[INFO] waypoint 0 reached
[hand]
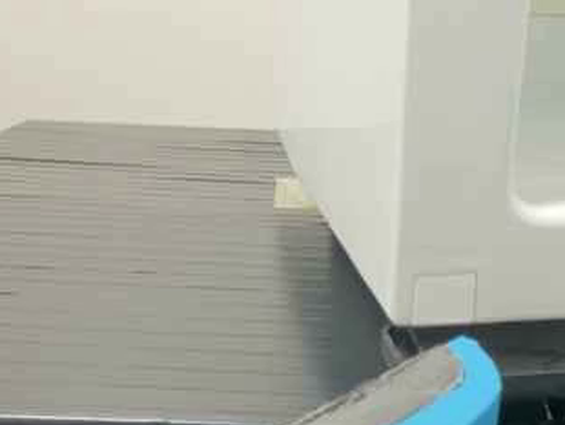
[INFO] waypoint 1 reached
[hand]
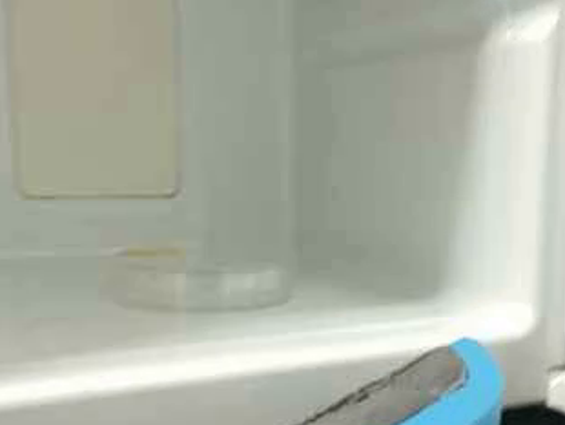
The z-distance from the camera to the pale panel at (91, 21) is 20.1 inches.
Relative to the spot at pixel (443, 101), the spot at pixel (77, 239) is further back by 4.9 inches.
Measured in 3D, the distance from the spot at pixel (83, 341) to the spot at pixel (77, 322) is 1.4 inches.
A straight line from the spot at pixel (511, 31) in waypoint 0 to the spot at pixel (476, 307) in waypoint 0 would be 3.2 inches long.
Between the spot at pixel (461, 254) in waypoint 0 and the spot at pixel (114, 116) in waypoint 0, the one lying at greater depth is the spot at pixel (114, 116) in waypoint 0.
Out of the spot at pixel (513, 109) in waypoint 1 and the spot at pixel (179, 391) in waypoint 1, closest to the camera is the spot at pixel (179, 391) in waypoint 1.
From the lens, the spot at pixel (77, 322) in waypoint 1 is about 13.9 inches away.
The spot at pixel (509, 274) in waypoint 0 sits 9.4 inches from the camera.
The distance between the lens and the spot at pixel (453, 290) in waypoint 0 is 9.5 inches.
